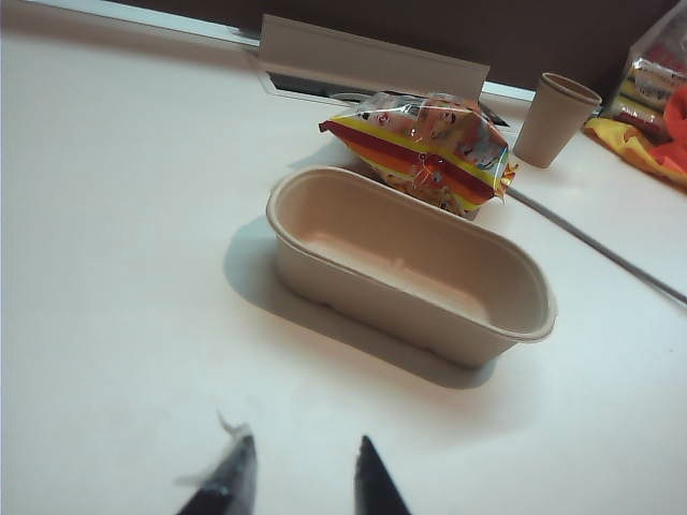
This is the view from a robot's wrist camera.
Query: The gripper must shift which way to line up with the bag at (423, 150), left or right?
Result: right
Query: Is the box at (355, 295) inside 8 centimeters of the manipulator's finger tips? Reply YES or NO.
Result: NO
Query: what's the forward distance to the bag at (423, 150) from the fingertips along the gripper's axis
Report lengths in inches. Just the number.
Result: 13.5
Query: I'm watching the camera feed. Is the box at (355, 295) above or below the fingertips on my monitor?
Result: above
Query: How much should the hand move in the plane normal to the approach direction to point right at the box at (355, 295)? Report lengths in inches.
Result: right: 0.4; down: 3.1
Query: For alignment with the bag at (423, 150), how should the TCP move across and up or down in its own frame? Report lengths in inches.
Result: right: 2.6; down: 1.6
